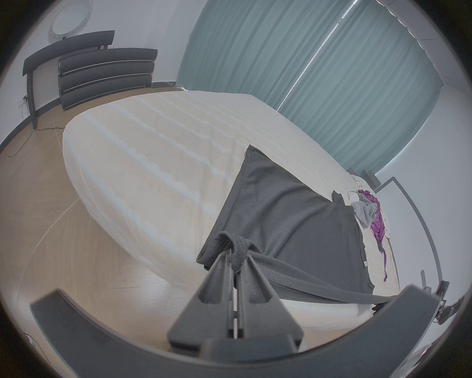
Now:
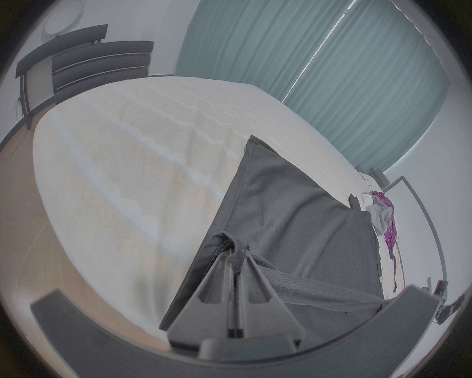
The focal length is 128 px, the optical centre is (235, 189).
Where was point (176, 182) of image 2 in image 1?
[205, 174]
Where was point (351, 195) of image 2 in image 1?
[334, 191]
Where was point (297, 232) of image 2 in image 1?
[281, 209]
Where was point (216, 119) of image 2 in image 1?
[223, 132]
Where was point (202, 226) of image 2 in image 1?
[222, 199]
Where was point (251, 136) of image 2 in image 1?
[249, 145]
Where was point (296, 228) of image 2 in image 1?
[280, 206]
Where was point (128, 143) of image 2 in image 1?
[169, 148]
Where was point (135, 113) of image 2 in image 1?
[166, 126]
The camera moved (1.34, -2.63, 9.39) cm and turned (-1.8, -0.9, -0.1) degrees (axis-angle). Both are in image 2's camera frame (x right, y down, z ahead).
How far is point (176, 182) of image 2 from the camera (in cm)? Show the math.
In image 1: (205, 174)
Lens distortion: small
Without the rotation = (205, 174) rotated by (1.8, 0.9, 0.1) degrees = (207, 170)
Disparity in x = 207 - 176 = 31 px
Pixels from centre = 207 - 235 = -28 px
Depth = (focal length · move right - pixels from centre · move ahead) / disparity = (128 · 1.34 - (-28) · 9.39) / 31 = (171.52 - (-262.92)) / 31 = 434.44 / 31 = 14.0 cm
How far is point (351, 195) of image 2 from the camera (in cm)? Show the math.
In image 1: (334, 191)
Lens distortion: too large to triangulate
Depth ≈ 37.0 cm
